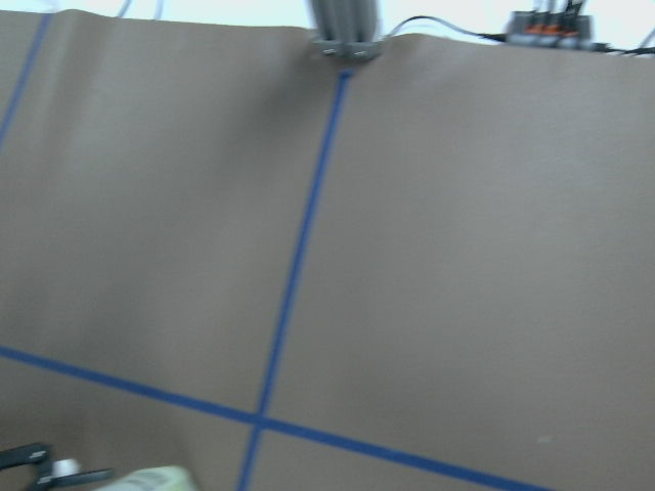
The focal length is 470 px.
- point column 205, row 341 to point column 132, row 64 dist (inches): 13.6
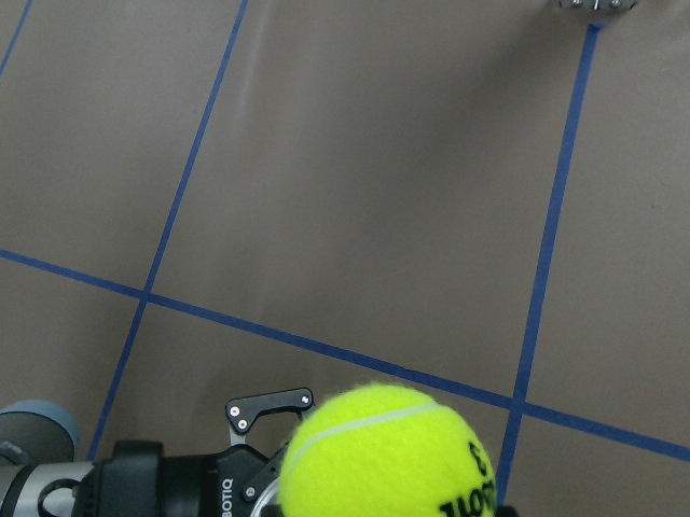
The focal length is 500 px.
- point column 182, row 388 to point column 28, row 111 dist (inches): 19.0
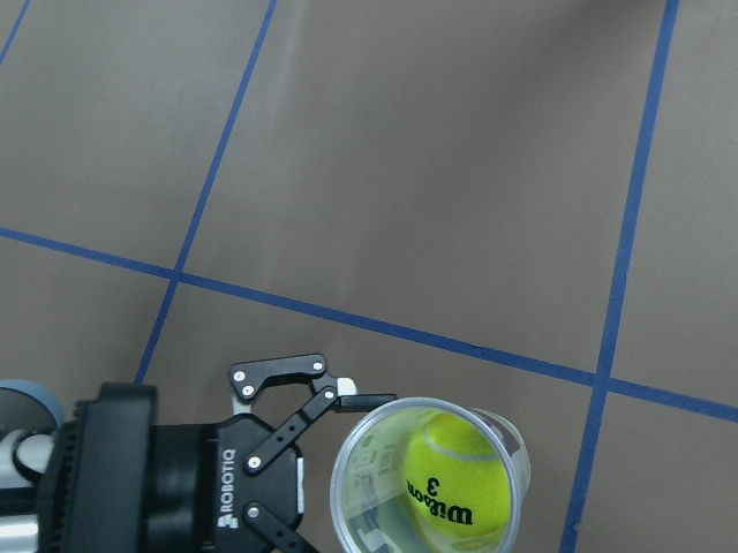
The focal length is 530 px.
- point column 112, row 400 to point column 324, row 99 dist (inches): 15.1
